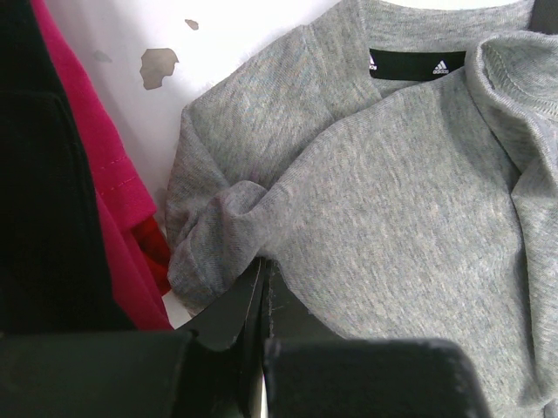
Question: whether the surface at <231, 124> is farther from the viewer than the surface at <384, 405>
Yes or no?
Answer: yes

Question: Work out how far the surface at <394, 156> is from the camera's viewpoint. Round it.
Answer: 6 in

Question: Let me check the distance from the surface at <394, 156> to the surface at <231, 124>. Round it.
Answer: 3 in

Question: Depth to the surface at <474, 68>, please. Round it.
Answer: 5 in

Question: What depth would a depth sensor at the camera report for the surface at <357, 322>? Round it.
Answer: 6 in

Question: What's the depth of the surface at <314, 127> in this frame? Round it.
Answer: 6 in

